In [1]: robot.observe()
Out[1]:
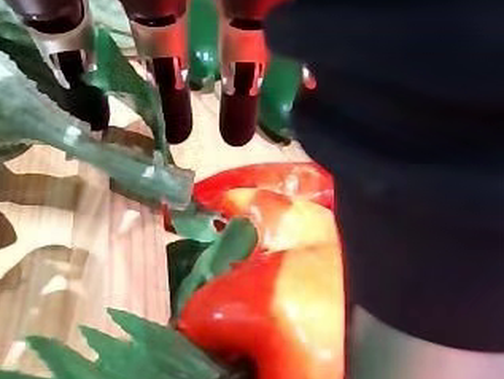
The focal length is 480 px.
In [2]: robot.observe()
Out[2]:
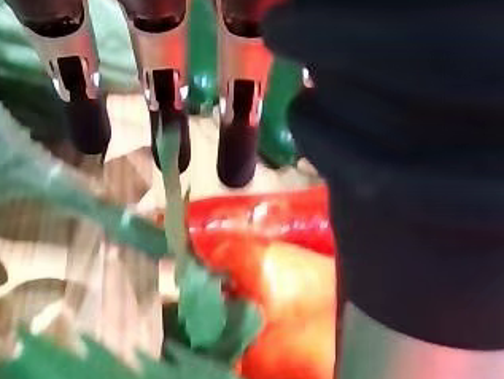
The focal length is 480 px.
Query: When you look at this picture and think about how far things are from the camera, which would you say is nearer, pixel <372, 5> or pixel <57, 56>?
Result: pixel <372, 5>
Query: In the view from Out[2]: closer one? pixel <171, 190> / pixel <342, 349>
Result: pixel <342, 349>
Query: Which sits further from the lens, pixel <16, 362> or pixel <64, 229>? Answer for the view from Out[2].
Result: pixel <64, 229>
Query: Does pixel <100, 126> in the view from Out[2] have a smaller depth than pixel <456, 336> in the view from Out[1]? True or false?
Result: false
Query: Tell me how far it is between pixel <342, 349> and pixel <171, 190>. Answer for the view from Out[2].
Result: 7.7 centimetres
